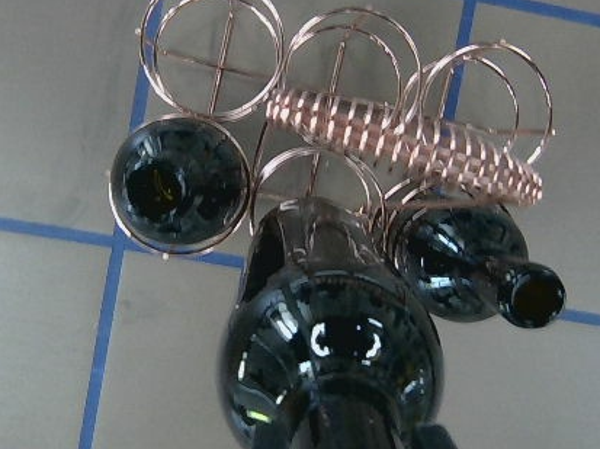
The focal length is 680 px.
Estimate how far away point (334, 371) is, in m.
0.182
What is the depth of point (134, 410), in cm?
53.3
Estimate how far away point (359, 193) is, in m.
0.528
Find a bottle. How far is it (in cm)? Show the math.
Pixel: (461, 257)
Edge pixels: (477, 207), (477, 320)
Apparent size = 320 - 207 = 113 px
Real size ≈ 6.6 cm
Depth = focal length × real size / apparent size = 680 × 6.6 / 113 = 39.7 cm
